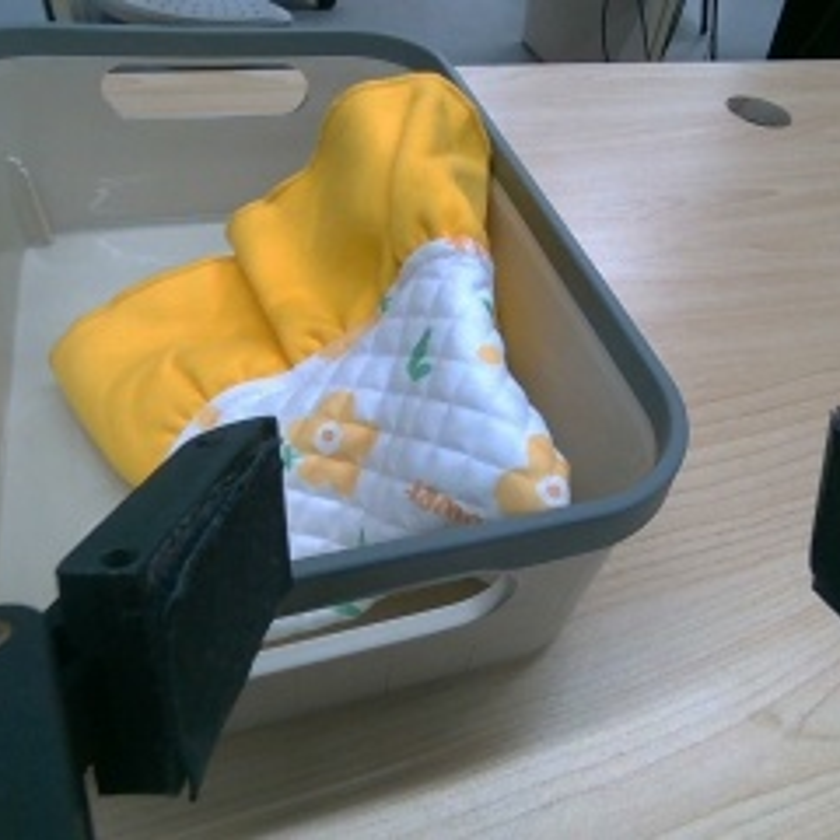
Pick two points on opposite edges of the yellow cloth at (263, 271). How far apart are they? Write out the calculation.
Real size ~ 16.8 cm
Edges: (70, 404), (481, 124)
Apparent size = sqrt((481 - 70)**2 + (404 - 124)**2) = 497 px
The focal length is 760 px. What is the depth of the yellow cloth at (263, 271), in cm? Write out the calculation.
Distance = focal length * real size / apparent size = 760 * 16.8 / 497 = 25.7 cm
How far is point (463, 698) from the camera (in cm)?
22.2
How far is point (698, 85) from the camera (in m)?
0.574
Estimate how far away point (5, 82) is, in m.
0.291
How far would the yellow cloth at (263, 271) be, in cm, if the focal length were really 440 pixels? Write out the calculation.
Distance = focal length * real size / apparent size = 440 * 16.8 / 497 = 14.9 cm
